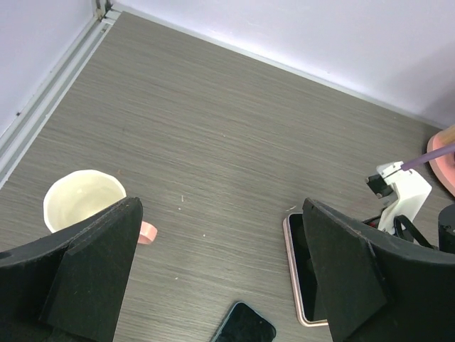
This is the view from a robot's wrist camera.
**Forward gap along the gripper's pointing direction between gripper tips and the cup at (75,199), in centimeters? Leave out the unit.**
8.7

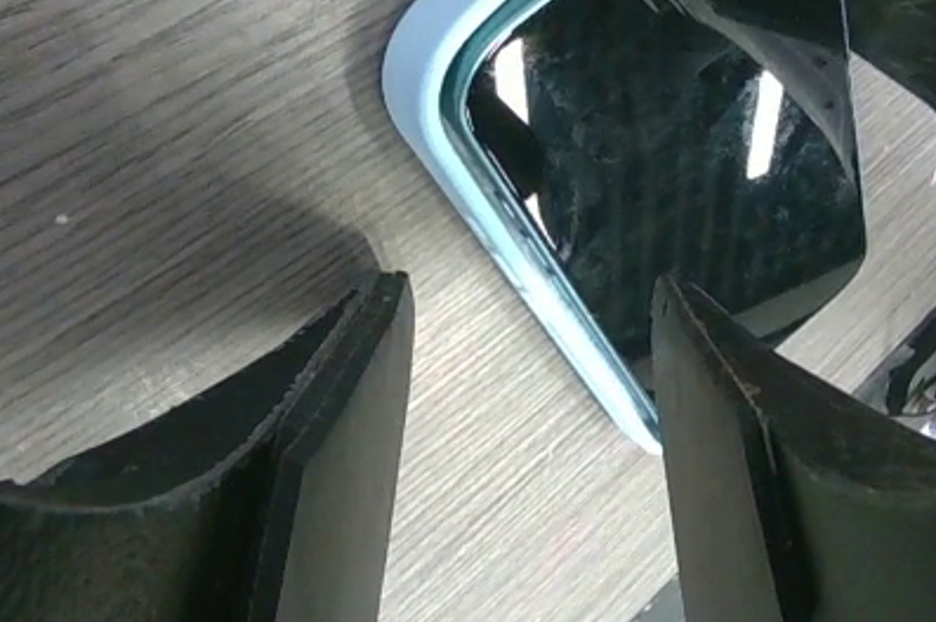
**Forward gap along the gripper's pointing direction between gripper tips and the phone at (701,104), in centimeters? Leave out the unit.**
3.0

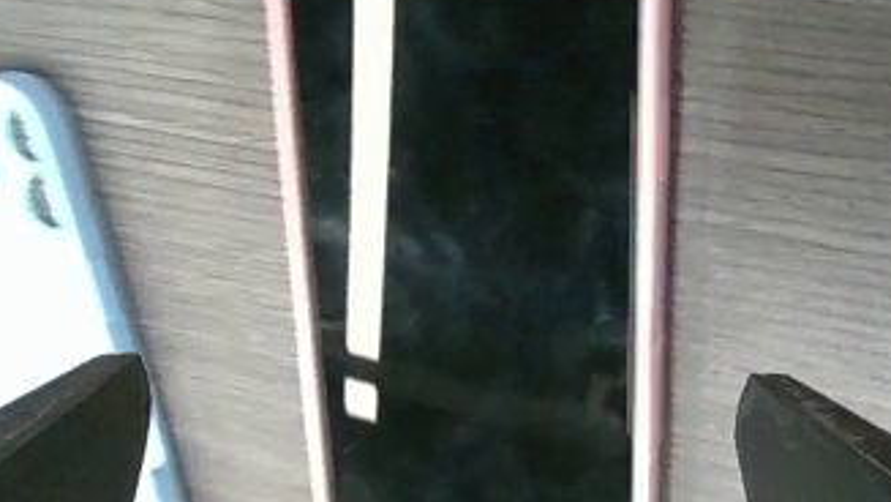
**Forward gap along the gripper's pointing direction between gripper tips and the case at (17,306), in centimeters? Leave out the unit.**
9.4

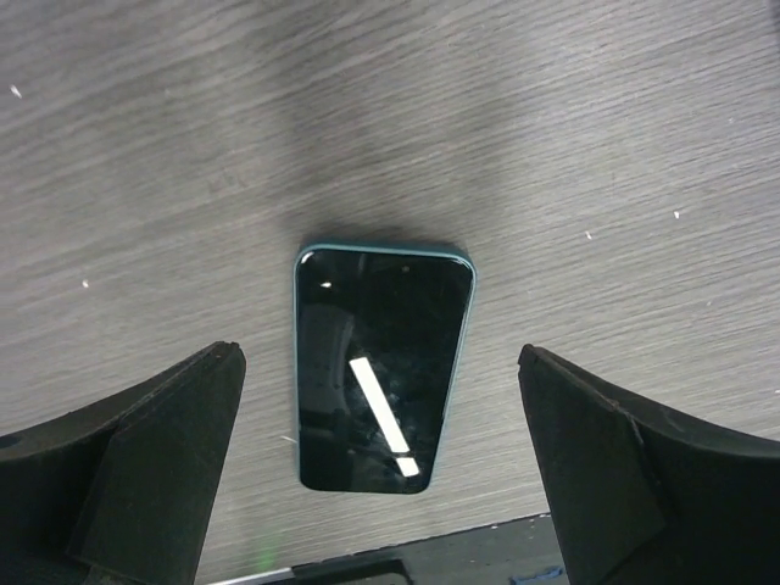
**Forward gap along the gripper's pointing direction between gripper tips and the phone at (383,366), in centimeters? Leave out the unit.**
2.8

